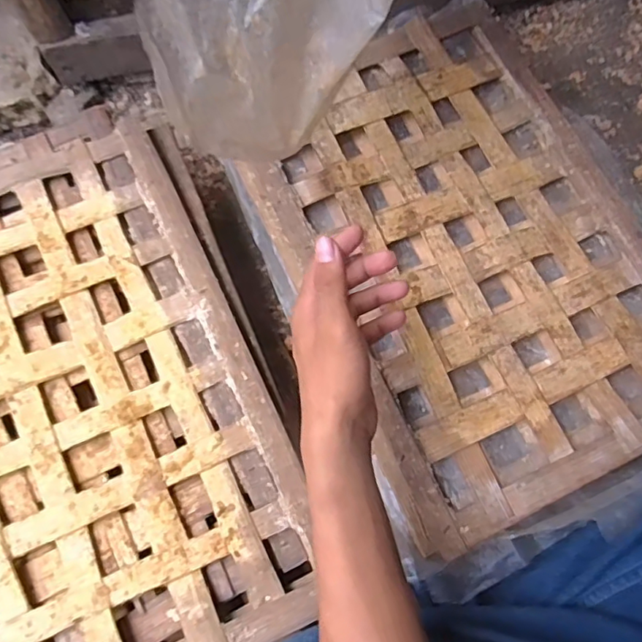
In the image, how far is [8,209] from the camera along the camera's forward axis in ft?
2.07

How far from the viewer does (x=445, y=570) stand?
18.13 inches

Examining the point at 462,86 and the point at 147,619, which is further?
the point at 462,86

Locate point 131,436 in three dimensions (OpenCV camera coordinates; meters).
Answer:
(-0.165, 0.107, 0.514)

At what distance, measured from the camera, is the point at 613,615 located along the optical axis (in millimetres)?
403

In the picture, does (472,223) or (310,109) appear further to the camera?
(472,223)

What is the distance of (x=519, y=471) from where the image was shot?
45.8 cm

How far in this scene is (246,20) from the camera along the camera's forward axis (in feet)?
1.31

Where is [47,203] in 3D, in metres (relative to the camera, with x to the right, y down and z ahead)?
(-0.270, -0.115, 0.616)

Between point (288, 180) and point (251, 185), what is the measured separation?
40 mm

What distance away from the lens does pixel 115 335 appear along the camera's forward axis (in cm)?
55.6

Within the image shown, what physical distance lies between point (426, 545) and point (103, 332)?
362mm

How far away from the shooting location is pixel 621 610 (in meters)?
0.40

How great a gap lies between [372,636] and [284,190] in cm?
43.2

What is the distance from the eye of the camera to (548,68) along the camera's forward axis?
74.2 cm

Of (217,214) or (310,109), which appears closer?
(310,109)

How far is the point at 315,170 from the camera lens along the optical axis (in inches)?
24.33

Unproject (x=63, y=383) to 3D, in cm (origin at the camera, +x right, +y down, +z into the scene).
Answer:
(-23.4, 6.2, 55.0)

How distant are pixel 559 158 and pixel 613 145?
184 mm

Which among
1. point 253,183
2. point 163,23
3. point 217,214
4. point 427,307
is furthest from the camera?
point 217,214

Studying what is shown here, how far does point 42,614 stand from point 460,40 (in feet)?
2.35

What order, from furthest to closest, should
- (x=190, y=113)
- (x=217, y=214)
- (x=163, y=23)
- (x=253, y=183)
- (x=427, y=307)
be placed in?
(x=217, y=214) → (x=253, y=183) → (x=427, y=307) → (x=190, y=113) → (x=163, y=23)

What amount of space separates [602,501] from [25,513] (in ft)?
1.67
